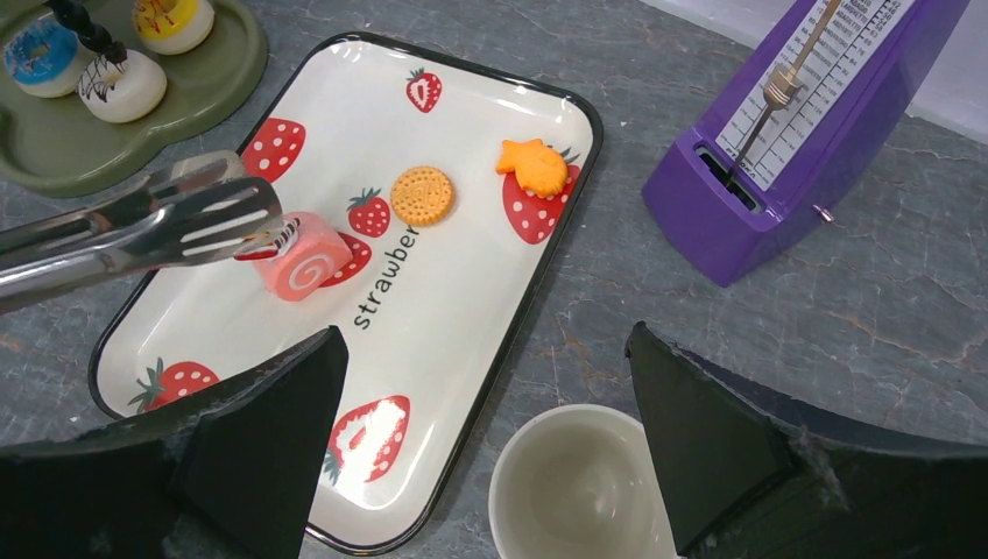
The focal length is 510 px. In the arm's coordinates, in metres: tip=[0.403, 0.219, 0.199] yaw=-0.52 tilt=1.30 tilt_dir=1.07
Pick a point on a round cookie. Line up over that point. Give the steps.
Round cookie: at (423, 195)
Going straight down, the gripper lands at: (509, 423)
Error right in the image ≈ -0.060 m
Error up in the image ≈ 0.164 m
Image right, in the arm's axes = (cos(yaw), sin(yaw)) = (cos(-0.52), sin(-0.52)) = (0.868, -0.497)
Image up, in the arm's axes = (-sin(yaw), cos(yaw)) = (0.497, 0.868)
Move = error right × image right + error up × image up = -0.060 × (0.868, -0.497) + 0.164 × (0.497, 0.868) = (0.029, 0.172) m
New position = tip + move = (0.403, 0.219) + (0.029, 0.172) = (0.432, 0.391) m
Length of the move = √(0.029² + 0.172²) = 0.174 m
Lined up before moving (within 0.02 m)? 0.174 ≥ 0.02, so no
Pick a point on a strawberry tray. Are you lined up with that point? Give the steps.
Strawberry tray: at (386, 107)
Going straight down, the gripper lands at: (509, 423)
Error right in the image ≈ -0.098 m
Error up in the image ≈ 0.255 m
Image right, in the arm's axes = (cos(yaw), sin(yaw)) = (cos(-0.52), sin(-0.52)) = (0.868, -0.497)
Image up, in the arm's axes = (-sin(yaw), cos(yaw)) = (0.497, 0.868)
Move = error right × image right + error up × image up = -0.098 × (0.868, -0.497) + 0.255 × (0.497, 0.868) = (0.042, 0.270) m
New position = tip + move = (0.403, 0.219) + (0.042, 0.270) = (0.445, 0.489) m
Length of the move = √(0.042² + 0.270²) = 0.273 m
Lined up (within 0.02 m)? 0.273 ≥ 0.02, so no
